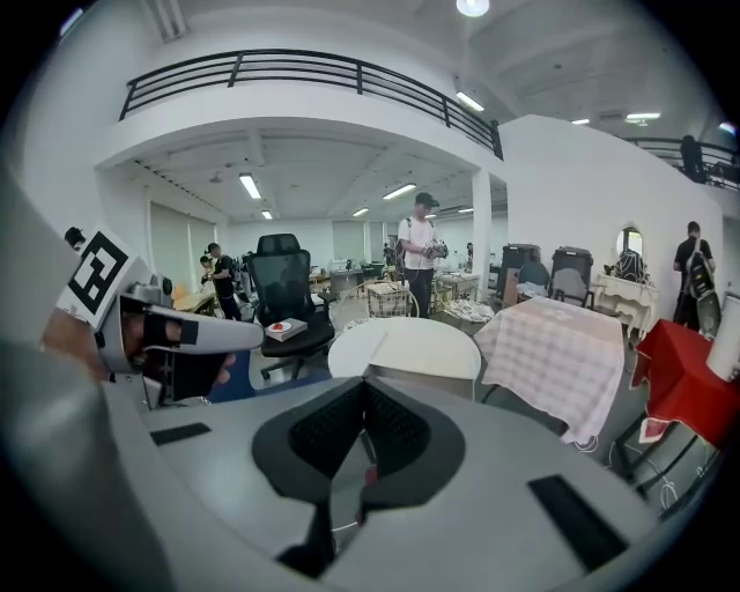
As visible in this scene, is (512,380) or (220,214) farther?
(220,214)

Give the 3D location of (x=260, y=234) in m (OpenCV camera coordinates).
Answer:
(-3.595, -2.044, 5.197)

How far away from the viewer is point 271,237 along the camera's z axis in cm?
130.6

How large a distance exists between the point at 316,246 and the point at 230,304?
12.392 feet

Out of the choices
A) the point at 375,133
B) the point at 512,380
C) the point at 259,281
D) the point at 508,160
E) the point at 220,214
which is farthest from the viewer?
the point at 220,214

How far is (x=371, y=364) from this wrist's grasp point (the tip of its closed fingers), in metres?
0.312

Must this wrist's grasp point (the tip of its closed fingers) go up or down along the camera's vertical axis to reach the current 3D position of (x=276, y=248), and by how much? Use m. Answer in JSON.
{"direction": "up", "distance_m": 0.442}

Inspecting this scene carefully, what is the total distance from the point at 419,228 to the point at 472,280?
1.769 meters

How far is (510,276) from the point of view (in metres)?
2.242

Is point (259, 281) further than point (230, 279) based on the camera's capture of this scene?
No

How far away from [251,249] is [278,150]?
13.301ft

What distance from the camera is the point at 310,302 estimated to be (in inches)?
58.32

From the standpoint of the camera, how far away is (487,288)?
2915 mm

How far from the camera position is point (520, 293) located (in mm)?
1814

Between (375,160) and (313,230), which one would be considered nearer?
(375,160)

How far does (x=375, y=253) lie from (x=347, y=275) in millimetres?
2098

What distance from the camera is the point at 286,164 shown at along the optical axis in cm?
254.9

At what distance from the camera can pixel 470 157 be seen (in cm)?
214.4

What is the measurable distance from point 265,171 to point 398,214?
4.385m

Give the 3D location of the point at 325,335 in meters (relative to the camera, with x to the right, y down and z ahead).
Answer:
(-0.280, 0.276, 1.135)

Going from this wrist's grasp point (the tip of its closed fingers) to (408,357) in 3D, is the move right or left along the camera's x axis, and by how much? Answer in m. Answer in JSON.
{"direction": "right", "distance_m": 0.106}

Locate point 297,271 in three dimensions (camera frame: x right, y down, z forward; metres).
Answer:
(-0.594, -0.201, 1.425)

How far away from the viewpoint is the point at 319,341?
1101 mm

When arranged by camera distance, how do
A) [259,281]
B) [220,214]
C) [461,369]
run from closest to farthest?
[461,369] < [259,281] < [220,214]

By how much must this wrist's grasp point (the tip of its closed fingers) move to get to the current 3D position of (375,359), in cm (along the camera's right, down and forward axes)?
(2.6, 10.2, 29.9)

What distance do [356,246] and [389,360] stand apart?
19.566ft

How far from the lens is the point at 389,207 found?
556.0 cm
